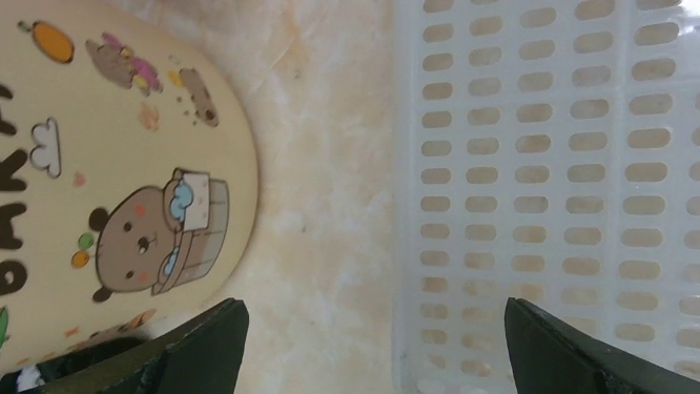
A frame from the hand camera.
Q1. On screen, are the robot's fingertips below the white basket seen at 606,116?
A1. yes

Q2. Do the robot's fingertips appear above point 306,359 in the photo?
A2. yes

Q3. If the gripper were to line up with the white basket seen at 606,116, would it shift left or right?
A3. right

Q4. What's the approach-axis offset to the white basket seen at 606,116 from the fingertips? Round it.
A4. 11 cm

